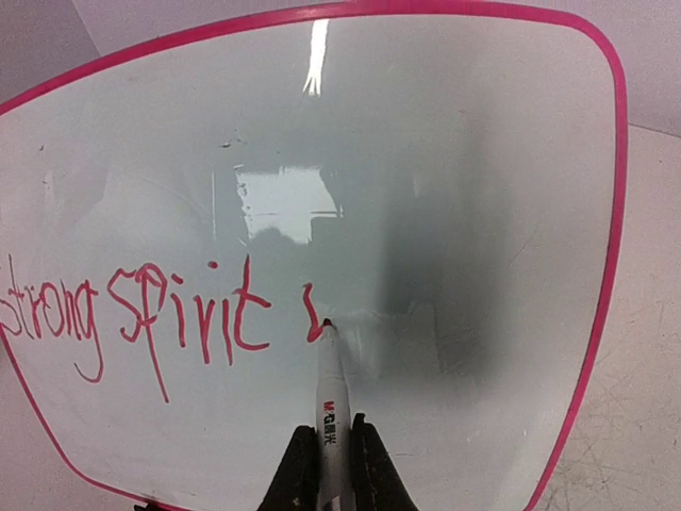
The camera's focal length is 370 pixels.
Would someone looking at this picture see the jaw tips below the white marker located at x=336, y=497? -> no
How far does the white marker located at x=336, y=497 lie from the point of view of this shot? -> about 6.2 centimetres
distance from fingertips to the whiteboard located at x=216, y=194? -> about 9.9 centimetres
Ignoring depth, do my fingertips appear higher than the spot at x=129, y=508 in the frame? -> yes
